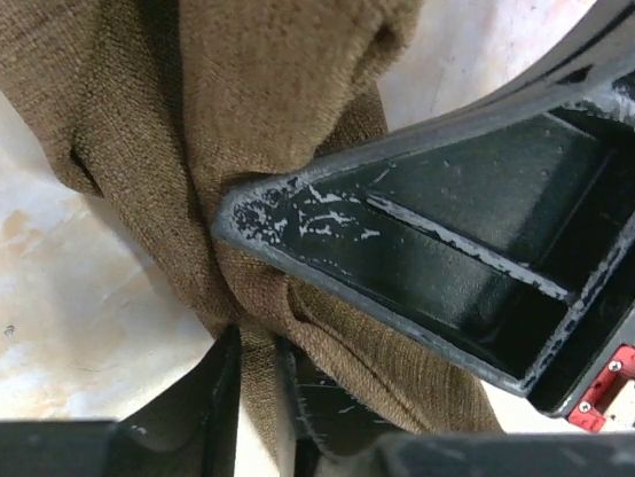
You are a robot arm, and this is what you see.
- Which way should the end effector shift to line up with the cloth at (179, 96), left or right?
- Left.
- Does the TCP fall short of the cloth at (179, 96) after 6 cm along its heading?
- No.
